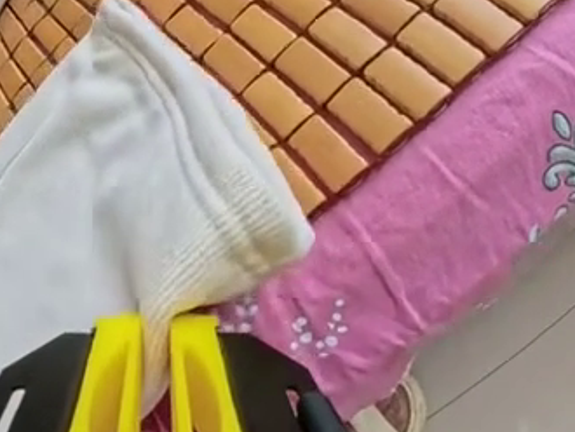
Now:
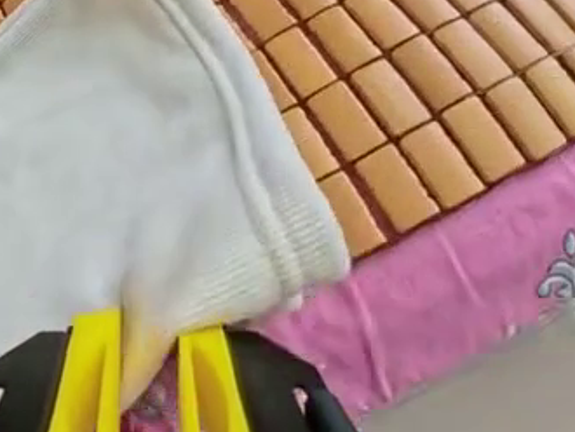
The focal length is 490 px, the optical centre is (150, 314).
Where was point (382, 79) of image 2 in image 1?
[336, 23]
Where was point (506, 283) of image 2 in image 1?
[505, 180]
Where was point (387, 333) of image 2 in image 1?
[397, 258]
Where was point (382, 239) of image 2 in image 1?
[364, 164]
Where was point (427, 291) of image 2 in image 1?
[425, 207]
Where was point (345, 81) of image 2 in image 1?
[304, 35]
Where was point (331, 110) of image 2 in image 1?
[297, 64]
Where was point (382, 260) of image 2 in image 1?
[369, 185]
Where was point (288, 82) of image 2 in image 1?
[255, 52]
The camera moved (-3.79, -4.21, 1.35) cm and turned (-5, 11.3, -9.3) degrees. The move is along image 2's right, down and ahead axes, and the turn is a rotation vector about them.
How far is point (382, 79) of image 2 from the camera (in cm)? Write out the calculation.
Match in image 1: (336, 23)
Lens distortion: too large to triangulate
Estimated depth ≈ 22.0 cm
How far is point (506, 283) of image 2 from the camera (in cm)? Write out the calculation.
Match in image 1: (505, 180)
Lens distortion: too large to triangulate
Estimated depth ≈ 20.8 cm
